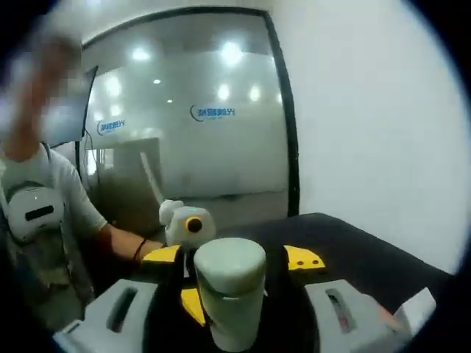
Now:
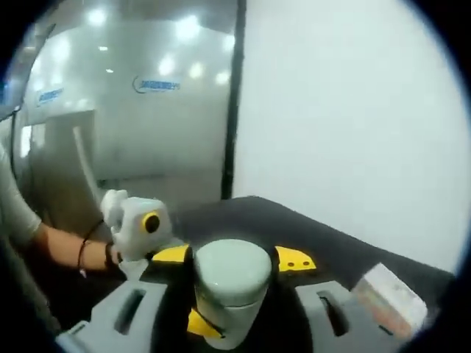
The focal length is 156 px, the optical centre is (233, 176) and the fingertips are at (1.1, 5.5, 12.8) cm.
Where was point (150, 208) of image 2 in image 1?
[193, 213]
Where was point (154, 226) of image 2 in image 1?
[197, 227]
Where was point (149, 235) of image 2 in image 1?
[192, 235]
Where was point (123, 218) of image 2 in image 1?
[171, 220]
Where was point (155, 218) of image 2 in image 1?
[197, 221]
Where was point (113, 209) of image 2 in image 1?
[164, 213]
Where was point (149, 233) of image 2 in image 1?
[191, 233]
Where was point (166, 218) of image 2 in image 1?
[210, 222]
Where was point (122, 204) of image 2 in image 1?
[174, 210]
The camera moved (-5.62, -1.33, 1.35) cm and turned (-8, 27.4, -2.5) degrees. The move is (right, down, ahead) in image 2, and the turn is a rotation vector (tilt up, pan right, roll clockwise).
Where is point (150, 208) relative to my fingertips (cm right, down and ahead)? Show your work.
In image 1: (193, 213)
Lens distortion: too large to triangulate
Depth by eye ≈ 14.8 cm
Right of the camera ≈ -9.0 cm
Down from the camera ≈ 3.5 cm
Offset = (right, down, depth) − fingertips = (-9.0, 3.5, 14.8) − (1.1, 5.5, 12.8) = (-10.1, -2.0, 2.0) cm
Between the fingers? no
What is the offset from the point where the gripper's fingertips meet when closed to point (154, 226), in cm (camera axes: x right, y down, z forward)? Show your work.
In image 1: (197, 227)
Lens distortion: too large to triangulate
Depth by eye ≈ 15.0 cm
Right of the camera ≈ -8.7 cm
Down from the camera ≈ 5.6 cm
Offset = (right, down, depth) − fingertips = (-8.7, 5.6, 15.0) − (1.1, 5.5, 12.8) = (-9.8, 0.1, 2.2) cm
Between the fingers? no
